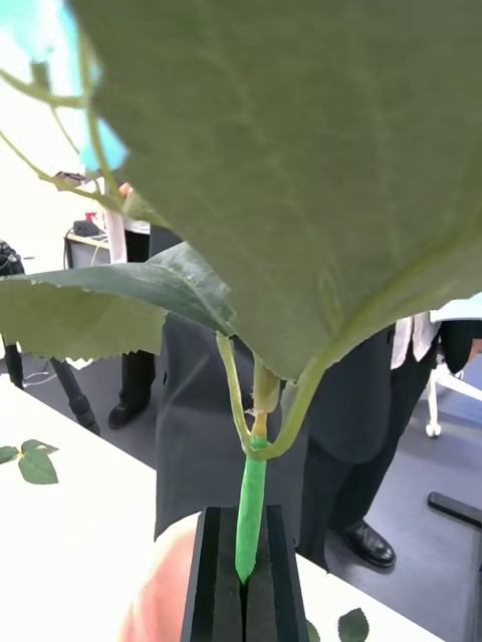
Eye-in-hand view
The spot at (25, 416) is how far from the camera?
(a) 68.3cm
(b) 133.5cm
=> (a) 68.3cm
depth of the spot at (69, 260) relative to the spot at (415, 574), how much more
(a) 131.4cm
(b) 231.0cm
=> (a) 131.4cm
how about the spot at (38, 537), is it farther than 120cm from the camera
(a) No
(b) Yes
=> (a) No
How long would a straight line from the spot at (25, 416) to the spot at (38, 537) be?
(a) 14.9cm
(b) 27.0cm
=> (b) 27.0cm
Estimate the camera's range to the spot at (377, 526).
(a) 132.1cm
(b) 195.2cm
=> (a) 132.1cm
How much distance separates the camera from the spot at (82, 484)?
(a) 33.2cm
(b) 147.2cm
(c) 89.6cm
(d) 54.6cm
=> (d) 54.6cm
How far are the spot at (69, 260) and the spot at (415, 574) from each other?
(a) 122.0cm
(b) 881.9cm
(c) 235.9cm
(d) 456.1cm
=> (c) 235.9cm
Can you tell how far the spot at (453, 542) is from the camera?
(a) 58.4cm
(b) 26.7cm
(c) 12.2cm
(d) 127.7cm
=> (d) 127.7cm
